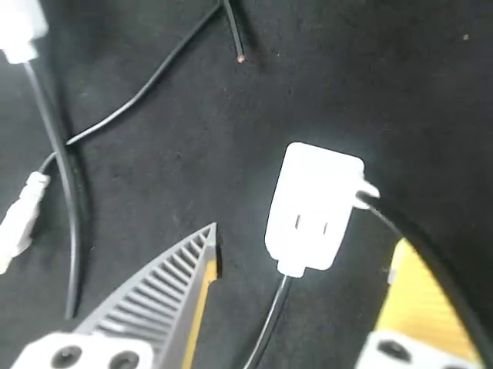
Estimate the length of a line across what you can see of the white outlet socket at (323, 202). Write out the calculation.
Physical size ≈ 4.9 cm
Endpoints: (306, 267), (337, 152)
Apparent size = √((337 - 306)² + (267 - 152)²) = 119 px
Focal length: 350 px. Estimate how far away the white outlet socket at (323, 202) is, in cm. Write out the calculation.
Distance = focal length × physical size / apparent size = 350 × 4.9 / 119 = 14.4 cm
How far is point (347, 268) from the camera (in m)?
0.163
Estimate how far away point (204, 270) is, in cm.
10.7
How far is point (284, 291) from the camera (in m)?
0.167
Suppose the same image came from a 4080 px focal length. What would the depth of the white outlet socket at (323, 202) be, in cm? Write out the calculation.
Distance = focal length × physical size / apparent size = 4080 × 4.9 / 119 = 168.0 cm
